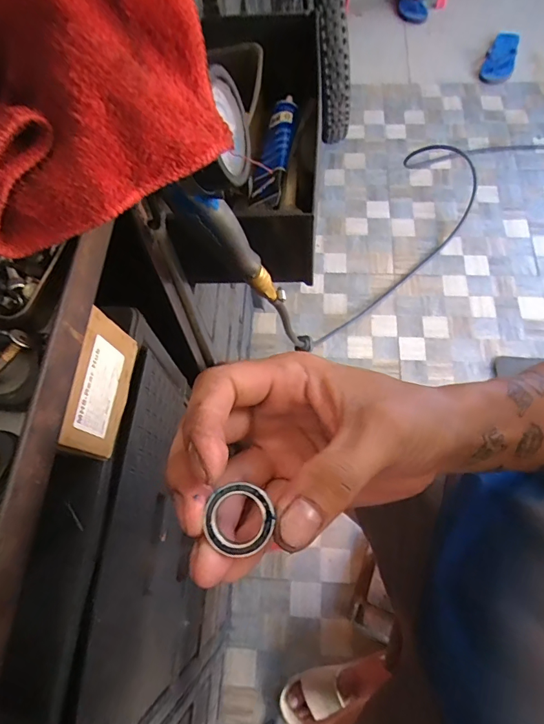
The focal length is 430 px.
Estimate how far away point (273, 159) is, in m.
0.548
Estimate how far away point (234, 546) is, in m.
0.153
